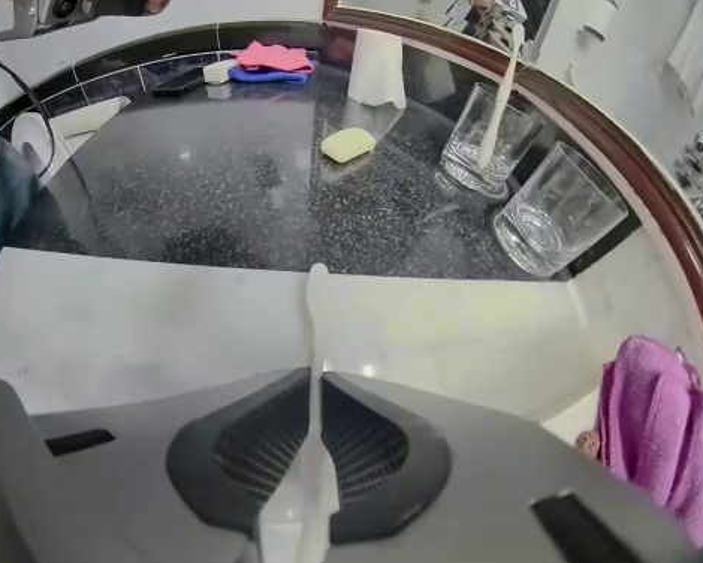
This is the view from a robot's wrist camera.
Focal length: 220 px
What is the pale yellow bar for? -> washing hands
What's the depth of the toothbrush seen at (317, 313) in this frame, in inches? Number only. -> 5.1
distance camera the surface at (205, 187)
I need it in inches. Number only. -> 6.0
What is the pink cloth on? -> The pink cloth is on top of a blue cloth.
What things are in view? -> glasses, toothbrush, soap, white cup, cloths, mirror
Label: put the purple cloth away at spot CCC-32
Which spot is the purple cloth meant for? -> CCC-32
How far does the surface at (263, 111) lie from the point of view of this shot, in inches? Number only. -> 8.8
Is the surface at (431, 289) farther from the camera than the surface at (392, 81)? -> no
